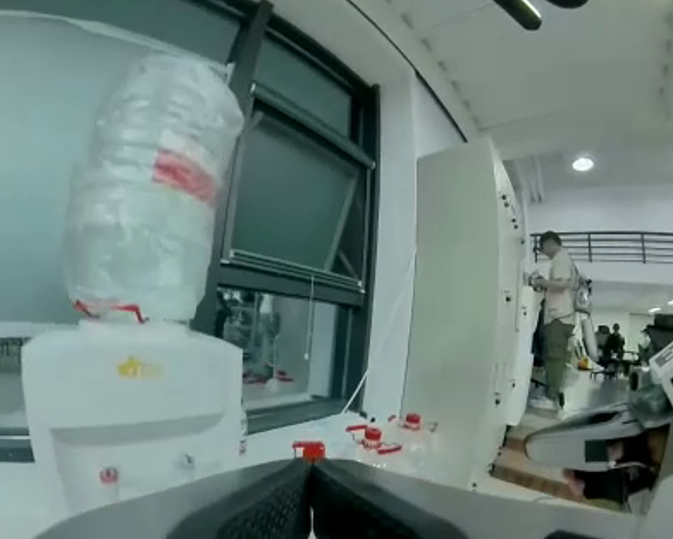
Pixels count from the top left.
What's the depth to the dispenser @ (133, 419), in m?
0.23 metres
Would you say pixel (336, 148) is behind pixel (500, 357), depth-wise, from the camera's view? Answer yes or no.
Yes
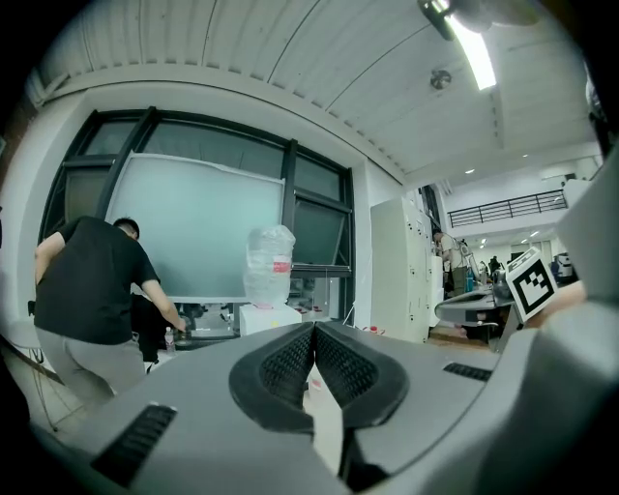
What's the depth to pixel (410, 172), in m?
2.28 metres
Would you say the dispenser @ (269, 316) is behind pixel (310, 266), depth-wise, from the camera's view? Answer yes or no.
No
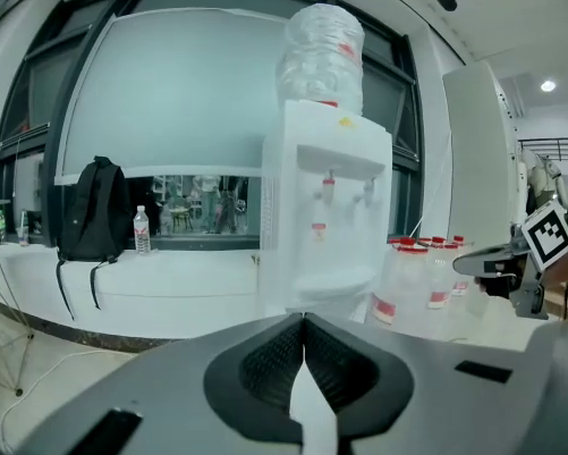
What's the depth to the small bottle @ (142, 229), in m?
0.67 metres
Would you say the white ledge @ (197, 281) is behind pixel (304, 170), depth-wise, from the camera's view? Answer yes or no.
Yes
